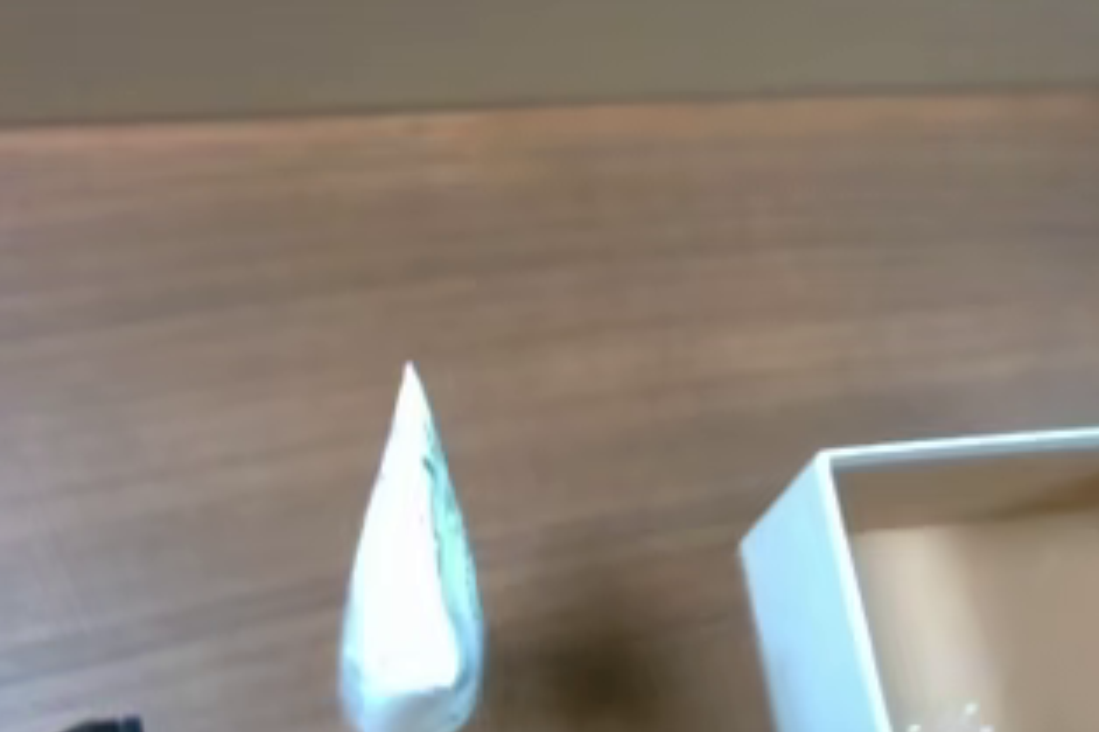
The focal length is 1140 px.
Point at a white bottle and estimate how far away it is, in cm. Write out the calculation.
Position in the image: (414, 607)
Edges: (355, 558), (470, 558)
Size in the image = 470 - 355 = 115 px
Physical size ≈ 3.0 cm
Distance = focal length × physical size / size in the image = 1140 × 3.0 / 115 = 29.7 cm
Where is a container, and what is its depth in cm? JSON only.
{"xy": [1037, 625], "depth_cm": 51.6}
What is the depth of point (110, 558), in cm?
43.5
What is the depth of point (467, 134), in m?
0.56
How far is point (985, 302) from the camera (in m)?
0.59
